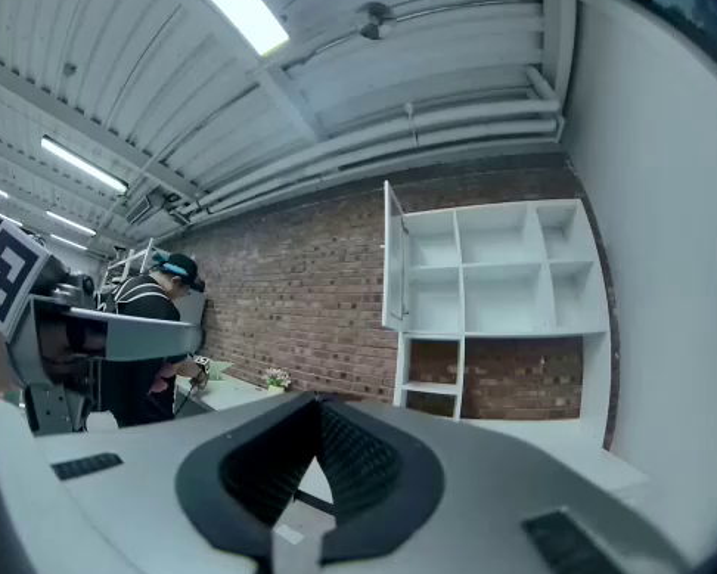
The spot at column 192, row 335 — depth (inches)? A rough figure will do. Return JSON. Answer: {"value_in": 6}
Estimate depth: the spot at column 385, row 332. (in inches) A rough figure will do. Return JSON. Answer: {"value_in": 57}
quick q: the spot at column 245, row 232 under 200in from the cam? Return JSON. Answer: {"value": true}
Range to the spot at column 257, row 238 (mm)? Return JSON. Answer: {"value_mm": 2078}
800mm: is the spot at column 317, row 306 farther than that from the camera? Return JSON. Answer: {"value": true}
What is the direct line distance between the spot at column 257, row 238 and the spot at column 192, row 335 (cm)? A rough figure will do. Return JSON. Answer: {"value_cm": 220}
